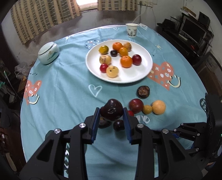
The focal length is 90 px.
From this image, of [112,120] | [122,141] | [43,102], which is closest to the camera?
[112,120]

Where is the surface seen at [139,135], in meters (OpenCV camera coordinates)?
(0.026, 0.045, 0.069)

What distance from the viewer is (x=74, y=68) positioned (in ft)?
1.057

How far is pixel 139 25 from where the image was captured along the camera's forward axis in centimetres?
53.6

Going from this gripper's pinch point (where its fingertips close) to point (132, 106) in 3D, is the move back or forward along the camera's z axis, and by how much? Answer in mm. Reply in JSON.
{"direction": "forward", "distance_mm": 80}

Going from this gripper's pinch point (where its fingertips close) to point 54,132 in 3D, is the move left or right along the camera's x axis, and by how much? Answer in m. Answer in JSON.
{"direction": "left", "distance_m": 0.053}

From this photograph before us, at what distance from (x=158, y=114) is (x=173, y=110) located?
2.71 inches

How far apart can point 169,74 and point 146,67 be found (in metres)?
0.106

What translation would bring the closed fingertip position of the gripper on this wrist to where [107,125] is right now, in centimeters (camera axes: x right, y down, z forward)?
(-0.7, 6.2, 7.2)

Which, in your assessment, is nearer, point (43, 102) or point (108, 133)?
point (108, 133)

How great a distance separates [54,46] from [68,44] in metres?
0.100

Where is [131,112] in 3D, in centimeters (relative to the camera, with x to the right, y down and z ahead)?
(5.3, 6.3, 20.5)

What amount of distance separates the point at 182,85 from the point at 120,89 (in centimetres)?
25.8

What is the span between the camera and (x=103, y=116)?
11.3cm

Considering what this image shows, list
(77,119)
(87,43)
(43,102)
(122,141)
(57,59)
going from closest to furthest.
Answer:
(122,141), (77,119), (43,102), (57,59), (87,43)

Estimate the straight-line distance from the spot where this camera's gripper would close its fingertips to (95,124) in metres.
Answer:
0.051

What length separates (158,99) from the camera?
0.791 ft

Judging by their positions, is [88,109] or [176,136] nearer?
[176,136]

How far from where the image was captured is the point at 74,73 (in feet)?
1.000

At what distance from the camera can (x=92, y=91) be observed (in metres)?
0.260

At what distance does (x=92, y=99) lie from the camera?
9.87 inches

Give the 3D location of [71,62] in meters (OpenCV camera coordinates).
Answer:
(-0.179, -0.112, 0.342)

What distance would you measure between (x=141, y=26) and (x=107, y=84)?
58.4 centimetres

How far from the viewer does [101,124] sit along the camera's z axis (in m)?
0.197

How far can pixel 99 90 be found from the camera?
26.4cm

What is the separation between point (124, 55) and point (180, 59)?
0.311 meters
